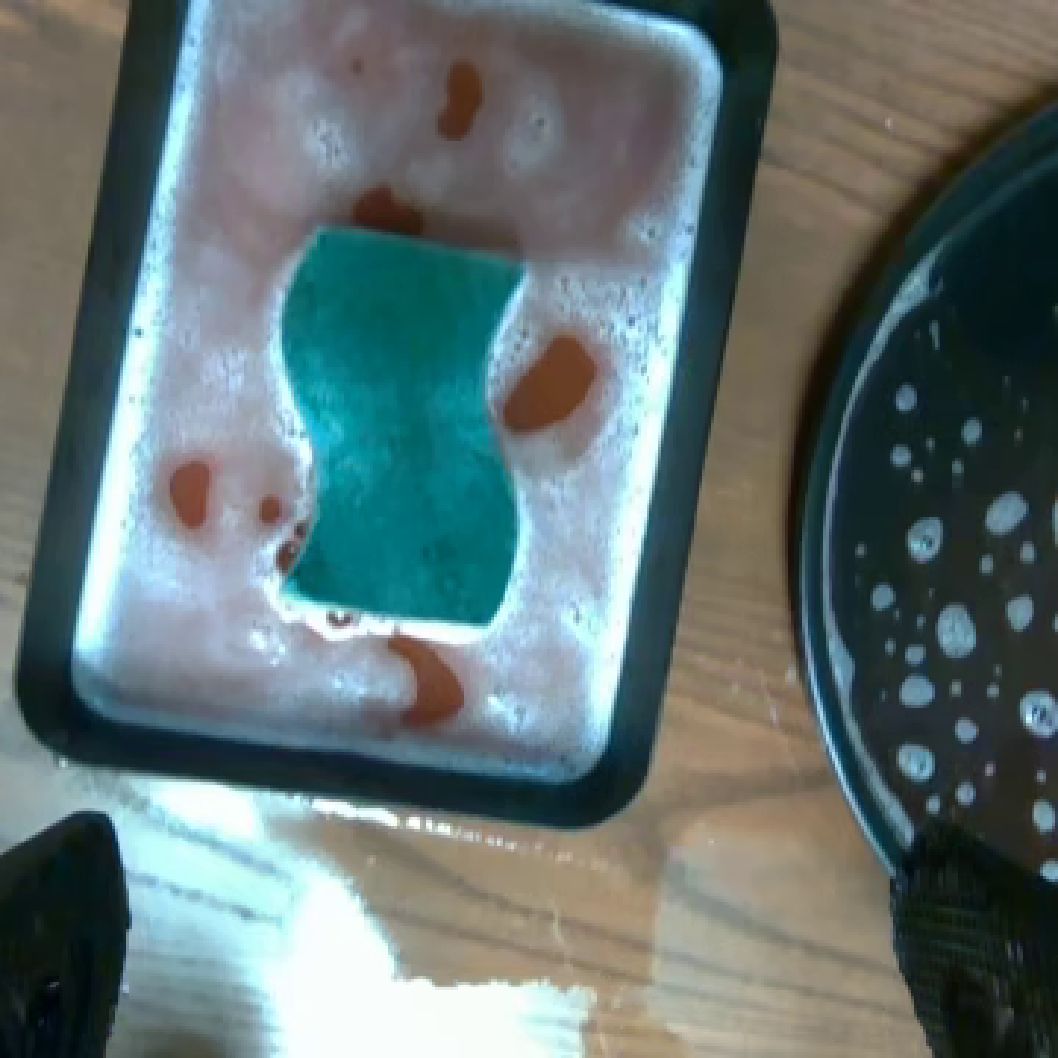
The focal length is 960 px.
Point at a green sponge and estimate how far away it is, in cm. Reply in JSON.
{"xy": [409, 427], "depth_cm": 28.9}
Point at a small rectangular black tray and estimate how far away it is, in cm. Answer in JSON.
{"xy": [95, 589], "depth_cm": 29.3}
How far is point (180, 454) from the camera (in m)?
0.297
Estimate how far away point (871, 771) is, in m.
0.332
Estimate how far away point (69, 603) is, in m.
0.286
